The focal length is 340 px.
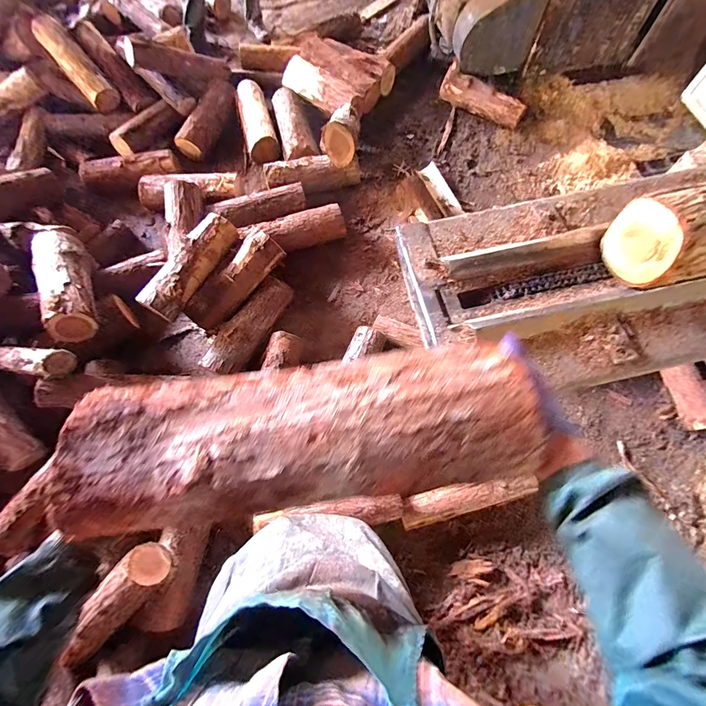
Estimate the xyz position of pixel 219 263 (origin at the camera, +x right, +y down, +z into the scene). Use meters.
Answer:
(-0.577, -0.388, 1.468)

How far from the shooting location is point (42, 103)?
177.6 cm

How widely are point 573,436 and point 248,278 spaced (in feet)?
4.894

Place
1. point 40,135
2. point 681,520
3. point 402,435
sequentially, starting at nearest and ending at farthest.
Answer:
point 402,435 < point 681,520 < point 40,135

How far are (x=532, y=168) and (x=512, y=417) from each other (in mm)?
2073

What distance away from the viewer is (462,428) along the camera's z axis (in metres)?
0.323

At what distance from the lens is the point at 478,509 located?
4.108 ft

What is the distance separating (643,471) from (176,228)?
7.302 feet

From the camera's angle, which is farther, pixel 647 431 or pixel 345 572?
pixel 647 431

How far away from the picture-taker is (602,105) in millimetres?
2039

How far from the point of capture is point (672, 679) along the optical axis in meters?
0.232

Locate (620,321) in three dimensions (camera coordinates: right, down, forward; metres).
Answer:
(0.467, -0.055, 0.593)

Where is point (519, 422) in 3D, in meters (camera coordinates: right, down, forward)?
(0.159, 0.066, 0.322)

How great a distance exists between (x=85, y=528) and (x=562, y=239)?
837 mm

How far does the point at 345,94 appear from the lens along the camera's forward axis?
1878 millimetres

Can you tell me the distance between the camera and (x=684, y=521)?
49.75 inches

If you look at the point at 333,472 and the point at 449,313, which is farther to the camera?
the point at 449,313

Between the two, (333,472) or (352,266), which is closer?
(333,472)

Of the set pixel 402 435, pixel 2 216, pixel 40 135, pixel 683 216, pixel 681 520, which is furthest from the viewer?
pixel 40 135

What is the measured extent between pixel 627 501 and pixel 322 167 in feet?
6.054

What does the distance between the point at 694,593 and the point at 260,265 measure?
4.850ft

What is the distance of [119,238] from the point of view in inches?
66.90

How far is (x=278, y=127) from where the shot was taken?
74.46 inches
